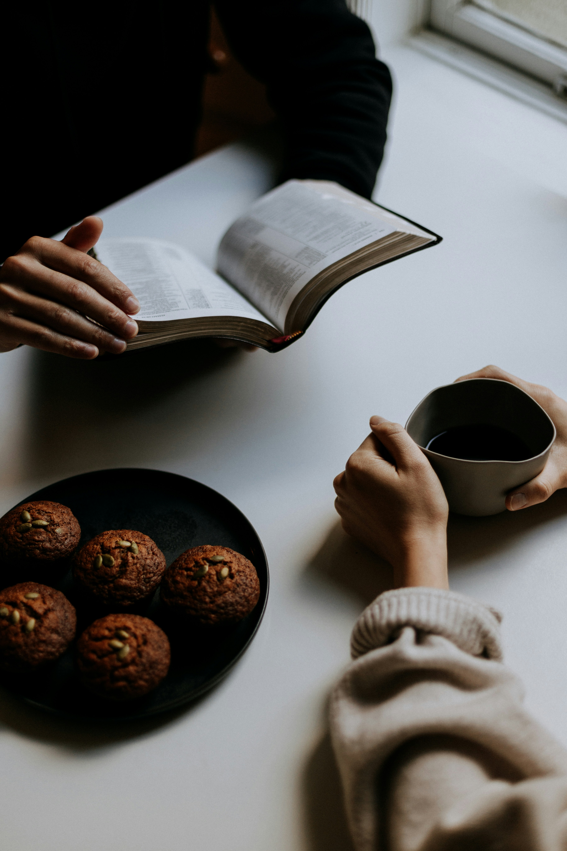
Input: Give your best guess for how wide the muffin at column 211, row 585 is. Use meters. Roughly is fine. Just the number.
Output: 0.07
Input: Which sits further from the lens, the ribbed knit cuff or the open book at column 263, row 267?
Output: open book
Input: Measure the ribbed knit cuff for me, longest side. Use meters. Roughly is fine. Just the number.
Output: 0.09
